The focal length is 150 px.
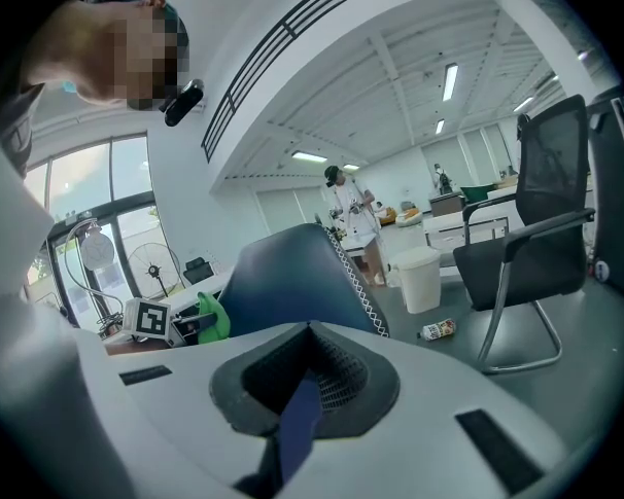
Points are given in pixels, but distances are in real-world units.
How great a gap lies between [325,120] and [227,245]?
3.362 m

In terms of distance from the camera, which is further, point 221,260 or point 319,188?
point 319,188

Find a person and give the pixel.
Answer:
[349,225]

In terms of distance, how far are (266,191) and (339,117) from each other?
9.218 feet

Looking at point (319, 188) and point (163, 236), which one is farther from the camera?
point (319, 188)

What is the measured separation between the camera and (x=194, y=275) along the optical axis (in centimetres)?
228.9

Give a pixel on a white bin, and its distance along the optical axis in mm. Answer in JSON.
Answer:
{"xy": [422, 276], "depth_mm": 871}

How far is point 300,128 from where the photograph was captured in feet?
8.212

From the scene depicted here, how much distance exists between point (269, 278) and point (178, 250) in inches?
134.82

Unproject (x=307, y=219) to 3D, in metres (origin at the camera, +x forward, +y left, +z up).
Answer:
(5.481, 0.163, 1.063)

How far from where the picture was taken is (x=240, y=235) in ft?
11.734

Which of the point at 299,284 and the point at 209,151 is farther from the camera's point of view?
the point at 209,151

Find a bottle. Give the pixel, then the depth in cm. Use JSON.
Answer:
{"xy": [437, 331], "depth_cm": 67.7}

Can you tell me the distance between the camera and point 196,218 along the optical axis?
9.391ft

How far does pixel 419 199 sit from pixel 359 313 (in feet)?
20.697

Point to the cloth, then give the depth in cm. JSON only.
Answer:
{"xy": [219, 331], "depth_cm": 31.5}

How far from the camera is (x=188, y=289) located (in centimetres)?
74.0

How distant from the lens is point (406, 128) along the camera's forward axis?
3.376 metres

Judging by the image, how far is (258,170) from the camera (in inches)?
144.28

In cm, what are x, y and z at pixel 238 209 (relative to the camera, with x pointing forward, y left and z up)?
(361.4, 184.0, 100.3)

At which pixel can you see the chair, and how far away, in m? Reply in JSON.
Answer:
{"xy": [285, 276], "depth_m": 0.320}

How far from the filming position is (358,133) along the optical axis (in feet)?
10.851
